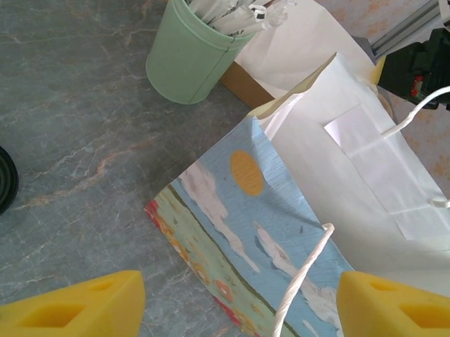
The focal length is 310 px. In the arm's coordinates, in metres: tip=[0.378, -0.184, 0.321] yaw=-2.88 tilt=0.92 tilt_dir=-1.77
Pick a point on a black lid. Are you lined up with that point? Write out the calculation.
Black lid: pixel (5, 174)
Where the gripper would land if lowered vertically: (109, 282)
Gap right in the image ≈ -0.114 m
Gap up in the image ≈ 0.099 m
Image right, in the arm's axes = (cos(yaw), sin(yaw)) = (cos(-2.88), sin(-2.88)) = (-0.966, -0.259)
Image up, in the arm's axes = (-sin(yaw), cos(yaw)) = (0.259, -0.966)
Move = gap right · image right + gap up · image up = -0.114 · (-0.966, -0.259) + 0.099 · (0.259, -0.966) = (0.136, -0.066) m
Target = tip + move = (0.378, -0.184) + (0.136, -0.066) = (0.514, -0.250) m
Length of the move = √(0.136² + (-0.066)²) = 0.151 m
Lined up (within 0.02 m)? 0.151 ≥ 0.02, so no
